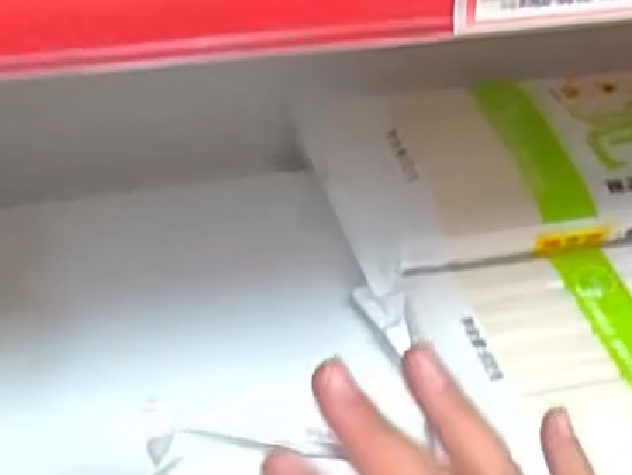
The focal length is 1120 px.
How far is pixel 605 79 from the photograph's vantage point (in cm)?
61.6

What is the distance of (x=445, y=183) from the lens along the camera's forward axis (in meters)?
0.545

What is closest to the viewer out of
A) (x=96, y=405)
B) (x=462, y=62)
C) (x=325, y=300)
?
(x=96, y=405)

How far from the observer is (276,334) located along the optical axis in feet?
1.761

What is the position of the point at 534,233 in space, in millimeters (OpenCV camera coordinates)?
(105, -2, 535)

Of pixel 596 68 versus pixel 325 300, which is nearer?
pixel 325 300

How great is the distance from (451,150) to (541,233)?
2.50 inches

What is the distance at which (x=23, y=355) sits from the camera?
1.697ft

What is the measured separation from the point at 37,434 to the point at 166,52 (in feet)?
0.945

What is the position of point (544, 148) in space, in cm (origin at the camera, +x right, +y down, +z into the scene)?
(11.7, -4.5, 56.4)

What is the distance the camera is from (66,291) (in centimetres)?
56.6

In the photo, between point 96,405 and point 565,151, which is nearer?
point 96,405

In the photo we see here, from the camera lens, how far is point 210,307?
1.826ft

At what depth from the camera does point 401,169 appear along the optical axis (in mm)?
551

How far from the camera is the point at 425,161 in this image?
553 millimetres

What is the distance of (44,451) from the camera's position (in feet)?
1.564

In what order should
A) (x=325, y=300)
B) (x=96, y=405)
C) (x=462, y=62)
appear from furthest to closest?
(x=462, y=62) > (x=325, y=300) > (x=96, y=405)

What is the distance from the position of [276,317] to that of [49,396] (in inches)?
4.42

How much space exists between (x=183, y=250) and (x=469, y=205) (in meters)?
0.155

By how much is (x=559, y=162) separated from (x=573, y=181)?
1.4cm

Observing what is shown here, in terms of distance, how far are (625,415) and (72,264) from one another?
0.935 ft

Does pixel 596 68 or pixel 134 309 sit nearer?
pixel 134 309

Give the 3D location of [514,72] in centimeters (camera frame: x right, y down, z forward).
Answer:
(11.2, -9.3, 62.3)
